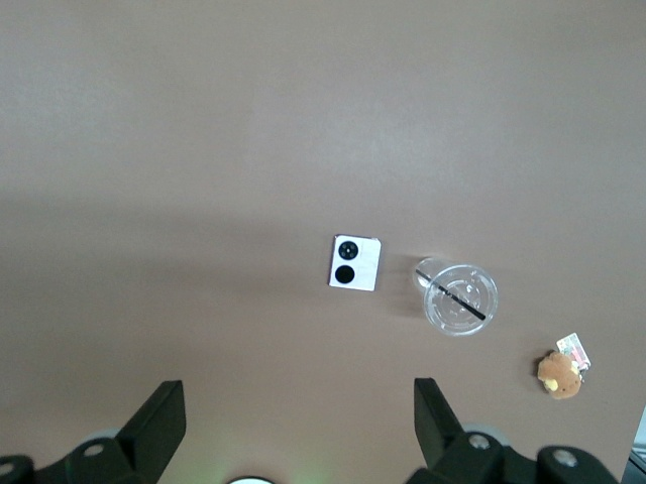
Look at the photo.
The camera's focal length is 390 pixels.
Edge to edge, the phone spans 7 centimetres.
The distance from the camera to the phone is 63 centimetres.
